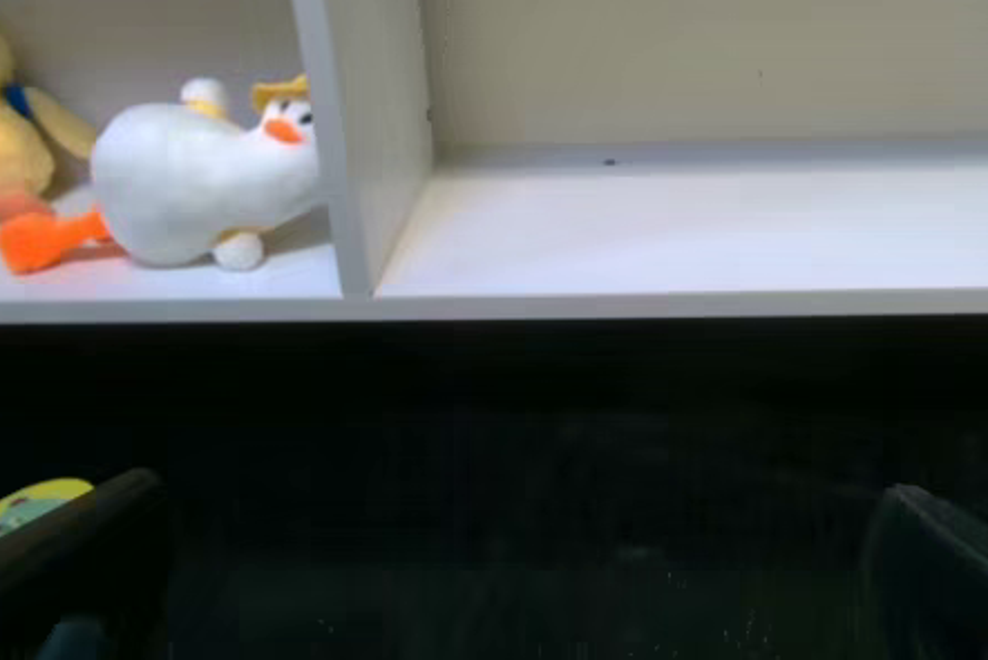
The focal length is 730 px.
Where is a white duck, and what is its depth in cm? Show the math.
Location: (204, 182)
Endpoints: (155, 107), (158, 265)
Span in the image = √((158 - 155)² + (265 - 107)²) = 158 px
Real span ≈ 7.3 cm
Distance from the camera = focal length × real span / span in the image = 730 × 7.3 / 158 = 33.7 cm
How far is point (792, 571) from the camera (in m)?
0.28
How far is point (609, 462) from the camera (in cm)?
33.7
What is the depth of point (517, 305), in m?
0.31
